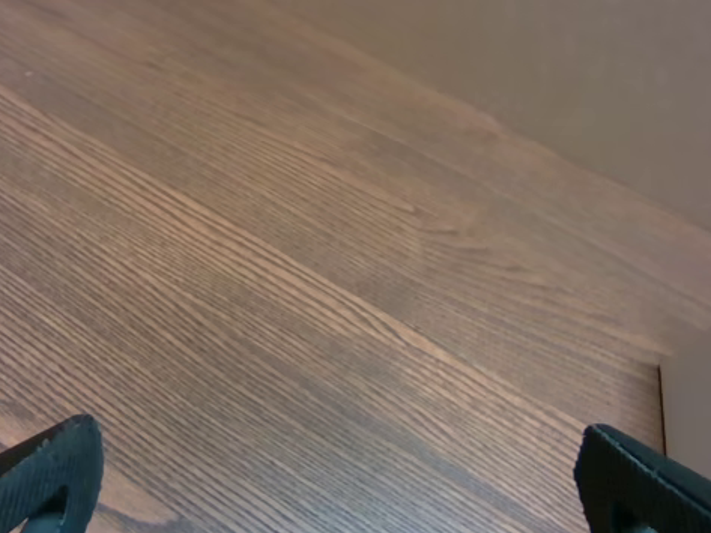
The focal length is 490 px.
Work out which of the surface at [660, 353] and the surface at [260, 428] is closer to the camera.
the surface at [260, 428]

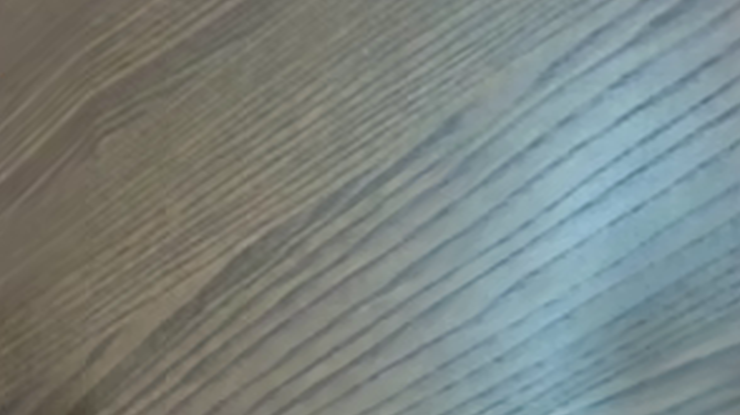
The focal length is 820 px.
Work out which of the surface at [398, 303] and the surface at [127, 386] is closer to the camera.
the surface at [398, 303]

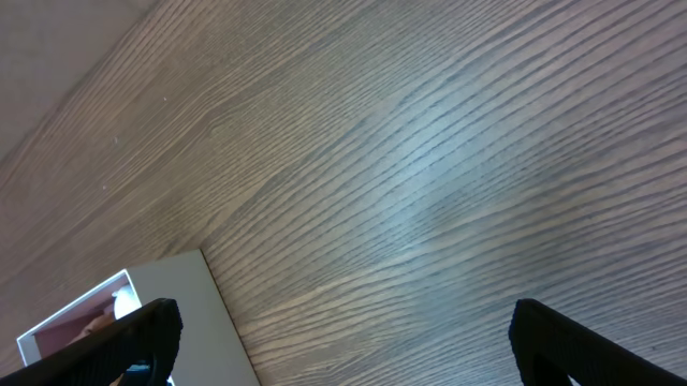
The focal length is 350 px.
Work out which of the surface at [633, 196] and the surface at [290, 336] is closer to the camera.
the surface at [633, 196]

